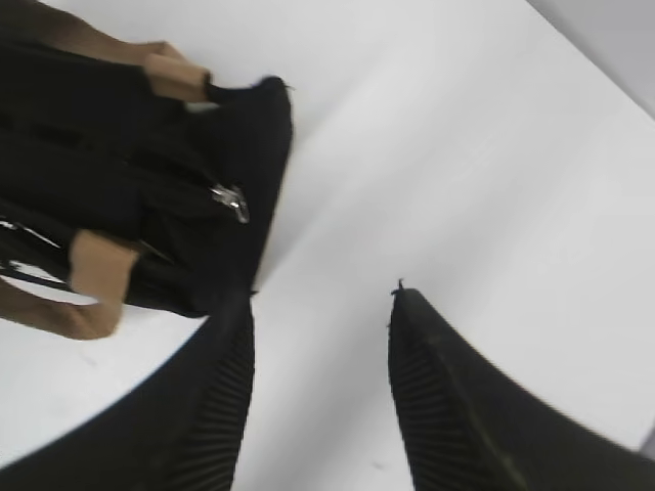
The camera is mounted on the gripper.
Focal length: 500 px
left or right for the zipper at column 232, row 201 Easy: left.
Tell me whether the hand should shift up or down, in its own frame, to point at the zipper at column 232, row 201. It's down.
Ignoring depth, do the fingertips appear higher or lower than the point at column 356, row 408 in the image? The fingertips are higher in the image.
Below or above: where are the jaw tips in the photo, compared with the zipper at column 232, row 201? The jaw tips appear below the zipper at column 232, row 201 in the photo.
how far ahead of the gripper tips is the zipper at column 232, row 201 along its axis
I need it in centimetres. The zipper at column 232, row 201 is 21.2 centimetres ahead.
